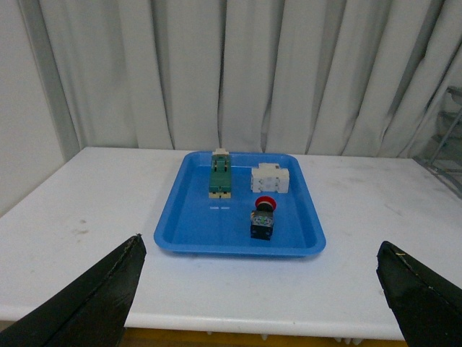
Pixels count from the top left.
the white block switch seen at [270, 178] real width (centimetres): 7.5
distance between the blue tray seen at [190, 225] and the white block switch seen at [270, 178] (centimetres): 18.7
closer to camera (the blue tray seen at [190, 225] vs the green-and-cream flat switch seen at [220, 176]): blue tray
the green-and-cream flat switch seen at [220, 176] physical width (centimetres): 4.3
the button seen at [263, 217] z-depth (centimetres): 47.4
